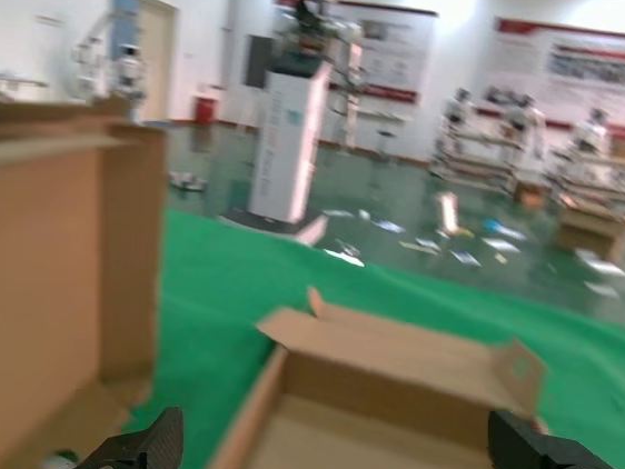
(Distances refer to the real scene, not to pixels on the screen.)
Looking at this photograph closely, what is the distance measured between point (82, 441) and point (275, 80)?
2314 mm

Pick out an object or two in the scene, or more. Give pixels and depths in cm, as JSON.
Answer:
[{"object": "box", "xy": [389, 411], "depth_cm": 41.7}]

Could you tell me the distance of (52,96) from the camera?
15.910 ft

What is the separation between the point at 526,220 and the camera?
509.1 centimetres

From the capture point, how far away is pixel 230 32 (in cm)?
684.5

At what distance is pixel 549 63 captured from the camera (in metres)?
5.818

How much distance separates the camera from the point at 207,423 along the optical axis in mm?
381

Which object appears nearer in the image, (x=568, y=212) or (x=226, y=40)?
(x=568, y=212)

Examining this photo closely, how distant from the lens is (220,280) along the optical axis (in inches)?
25.51

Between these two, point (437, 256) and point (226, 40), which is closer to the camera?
point (437, 256)

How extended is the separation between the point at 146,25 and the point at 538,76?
17.494 ft

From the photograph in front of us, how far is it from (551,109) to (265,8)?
4395 millimetres

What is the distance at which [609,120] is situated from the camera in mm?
5771

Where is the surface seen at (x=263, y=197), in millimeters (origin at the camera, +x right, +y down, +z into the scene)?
(-299, -224, 2629)

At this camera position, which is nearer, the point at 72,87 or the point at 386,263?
the point at 386,263

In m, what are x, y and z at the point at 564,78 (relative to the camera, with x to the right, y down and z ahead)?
(3.337, -2.072, 5.808)

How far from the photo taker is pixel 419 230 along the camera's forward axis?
402.6 cm

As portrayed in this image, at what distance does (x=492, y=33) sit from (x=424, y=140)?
1.644 meters
